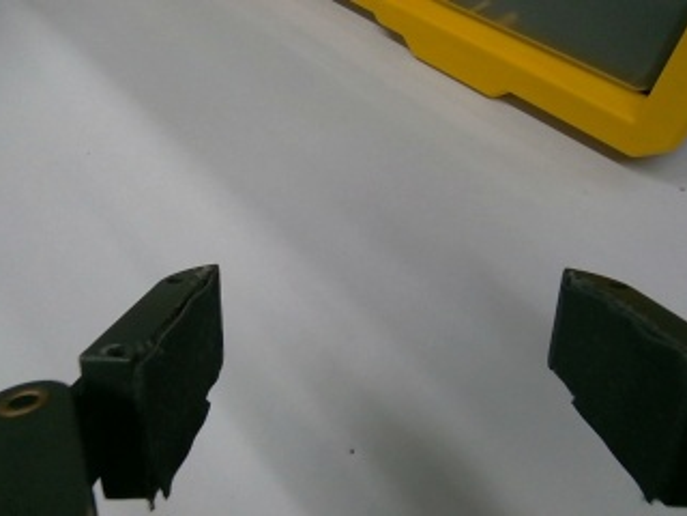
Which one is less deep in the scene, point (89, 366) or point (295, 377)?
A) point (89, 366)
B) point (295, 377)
A

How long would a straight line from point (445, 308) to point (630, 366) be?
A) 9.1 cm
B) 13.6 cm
A

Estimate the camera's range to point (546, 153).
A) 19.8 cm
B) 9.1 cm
A

